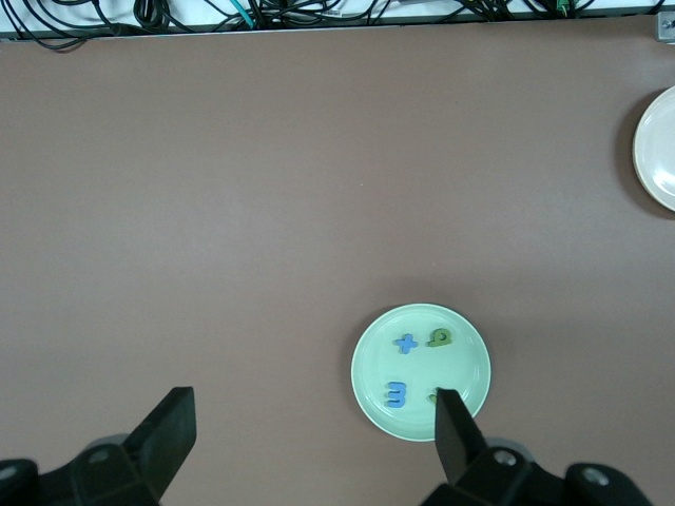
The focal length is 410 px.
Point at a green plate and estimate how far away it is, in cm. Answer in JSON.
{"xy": [406, 355], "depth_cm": 61.0}
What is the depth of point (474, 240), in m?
0.615
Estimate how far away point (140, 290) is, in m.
0.620
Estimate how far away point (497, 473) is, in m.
0.098
